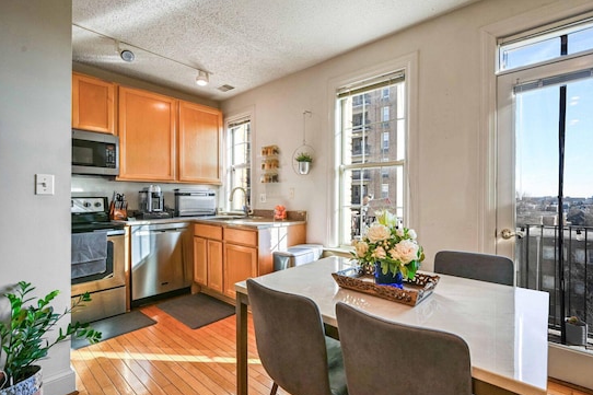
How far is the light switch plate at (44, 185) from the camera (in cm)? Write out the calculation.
Endpoints: (44, 173), (44, 195)
Actual span ≈ 12.0 cm
Span in pixels = 195 - 173 = 22 px
Focal length ≈ 290 px
Depth = focal length × actual span / span in pixels = 290 × 12.0 / 22 = 158.2 cm
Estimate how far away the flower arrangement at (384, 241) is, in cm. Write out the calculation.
Endpoints: (364, 230), (418, 270)
Actual span ≈ 28.3 cm
Span in pixels = √((418 - 364)² + (270 - 230)²) = 67 px
Depth = focal length × actual span / span in pixels = 290 × 28.3 / 67 = 122.5 cm
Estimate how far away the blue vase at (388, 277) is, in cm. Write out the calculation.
Endpoints: (374, 275), (402, 275)
Actual span ≈ 12.2 cm
Span in pixels = 402 - 374 = 28 px
Depth = focal length × actual span / span in pixels = 290 × 12.2 / 28 = 126.4 cm
